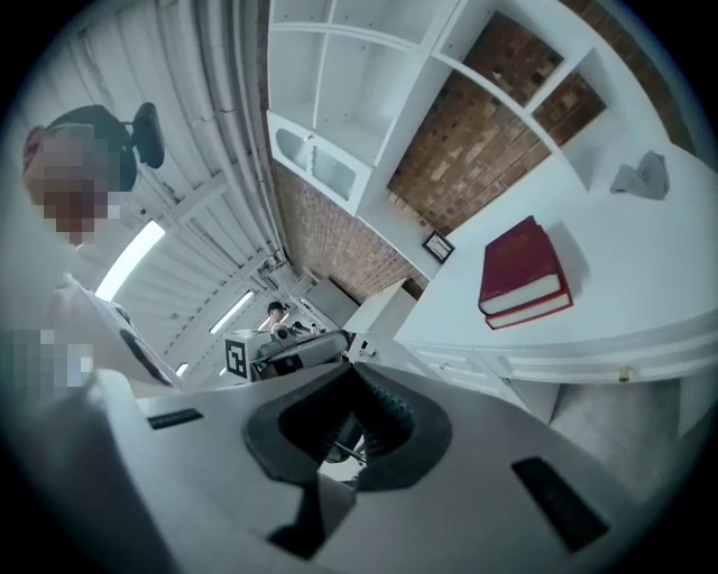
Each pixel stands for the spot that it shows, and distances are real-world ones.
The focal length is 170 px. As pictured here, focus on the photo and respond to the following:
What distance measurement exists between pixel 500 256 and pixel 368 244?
1258 millimetres

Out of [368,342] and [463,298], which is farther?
[368,342]

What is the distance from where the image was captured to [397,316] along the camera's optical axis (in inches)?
54.35

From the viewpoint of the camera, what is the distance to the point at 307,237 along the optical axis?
2247mm

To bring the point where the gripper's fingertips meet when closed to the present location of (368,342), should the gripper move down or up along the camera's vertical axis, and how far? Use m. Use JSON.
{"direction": "down", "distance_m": 0.725}

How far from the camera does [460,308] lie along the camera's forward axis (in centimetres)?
46.7

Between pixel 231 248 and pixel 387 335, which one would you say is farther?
pixel 231 248

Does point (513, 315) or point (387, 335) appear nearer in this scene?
point (513, 315)

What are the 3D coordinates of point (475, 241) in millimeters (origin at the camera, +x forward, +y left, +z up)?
(686, -550, 196)

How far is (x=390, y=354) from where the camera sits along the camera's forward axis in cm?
175.7

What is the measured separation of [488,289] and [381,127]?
2.635 feet

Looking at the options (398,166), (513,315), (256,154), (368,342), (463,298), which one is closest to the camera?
(513,315)

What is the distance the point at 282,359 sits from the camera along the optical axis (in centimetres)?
19.6

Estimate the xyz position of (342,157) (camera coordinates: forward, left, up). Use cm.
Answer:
(57.6, 5.6, 49.6)

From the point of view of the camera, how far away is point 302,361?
0.189m

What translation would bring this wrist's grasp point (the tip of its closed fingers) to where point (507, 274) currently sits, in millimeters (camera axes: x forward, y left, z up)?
(154, -294, 71)

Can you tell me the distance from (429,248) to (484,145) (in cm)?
54.3

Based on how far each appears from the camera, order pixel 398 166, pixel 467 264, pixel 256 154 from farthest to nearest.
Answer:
1. pixel 256 154
2. pixel 398 166
3. pixel 467 264

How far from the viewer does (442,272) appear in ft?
2.543

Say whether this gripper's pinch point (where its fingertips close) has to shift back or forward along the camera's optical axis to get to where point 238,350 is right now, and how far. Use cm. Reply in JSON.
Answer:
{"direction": "forward", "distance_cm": 9.0}

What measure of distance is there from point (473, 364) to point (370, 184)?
72.5 cm

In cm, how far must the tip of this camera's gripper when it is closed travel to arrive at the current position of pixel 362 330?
136.8

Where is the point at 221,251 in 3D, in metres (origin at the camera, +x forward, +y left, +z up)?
(2.396, 2.282, 0.538)

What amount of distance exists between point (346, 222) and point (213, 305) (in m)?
3.234

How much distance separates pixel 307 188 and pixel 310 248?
1158 millimetres

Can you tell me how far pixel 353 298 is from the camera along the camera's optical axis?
2.933 metres

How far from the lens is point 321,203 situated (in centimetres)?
148.8
